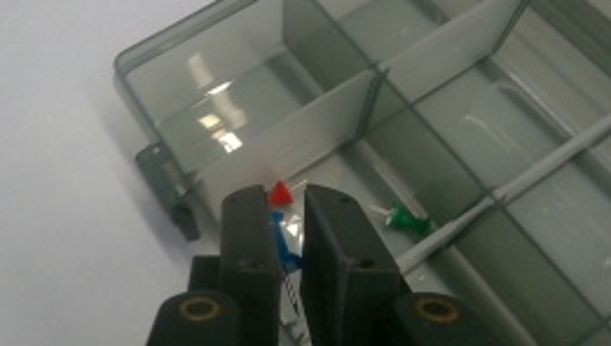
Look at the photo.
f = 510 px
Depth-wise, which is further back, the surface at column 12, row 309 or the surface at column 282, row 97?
the surface at column 282, row 97

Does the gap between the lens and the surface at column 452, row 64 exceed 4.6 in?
yes

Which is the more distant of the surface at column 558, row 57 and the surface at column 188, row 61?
the surface at column 558, row 57

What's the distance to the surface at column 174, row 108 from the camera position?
approx. 7.3 in

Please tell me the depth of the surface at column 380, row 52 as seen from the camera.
approx. 8.1 in

